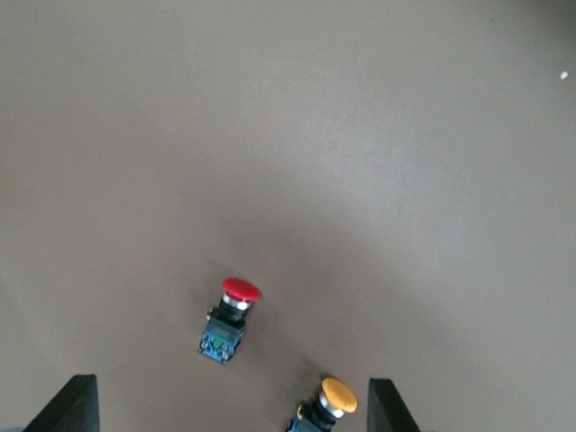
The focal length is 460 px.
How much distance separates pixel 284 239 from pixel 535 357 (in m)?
0.261

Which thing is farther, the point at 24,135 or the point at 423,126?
the point at 24,135

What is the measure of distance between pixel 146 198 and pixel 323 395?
0.266 metres

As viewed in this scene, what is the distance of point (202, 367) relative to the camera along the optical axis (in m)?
0.476

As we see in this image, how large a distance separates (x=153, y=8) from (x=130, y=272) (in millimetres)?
274

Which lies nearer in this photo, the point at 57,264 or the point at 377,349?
the point at 377,349

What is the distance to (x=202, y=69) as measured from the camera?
1.514 feet

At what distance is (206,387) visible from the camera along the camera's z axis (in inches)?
18.77

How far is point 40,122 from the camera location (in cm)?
48.6

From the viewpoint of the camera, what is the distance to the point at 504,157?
43.1 centimetres

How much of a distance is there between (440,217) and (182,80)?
0.947 ft

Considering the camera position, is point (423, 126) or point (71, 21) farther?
point (71, 21)

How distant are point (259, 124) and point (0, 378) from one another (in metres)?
0.413

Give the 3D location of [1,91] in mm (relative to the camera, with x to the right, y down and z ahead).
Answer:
(-315, -137, 490)

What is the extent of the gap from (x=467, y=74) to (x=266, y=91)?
0.188 meters

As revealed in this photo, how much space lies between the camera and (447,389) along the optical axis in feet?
1.468

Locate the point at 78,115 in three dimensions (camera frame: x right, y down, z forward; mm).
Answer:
(-223, -107, 480)

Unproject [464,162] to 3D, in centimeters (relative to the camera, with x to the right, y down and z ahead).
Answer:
(16.4, -5.0, 43.5)

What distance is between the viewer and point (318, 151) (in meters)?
0.451

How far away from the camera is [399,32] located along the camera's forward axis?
436 millimetres

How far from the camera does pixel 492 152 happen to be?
432 millimetres
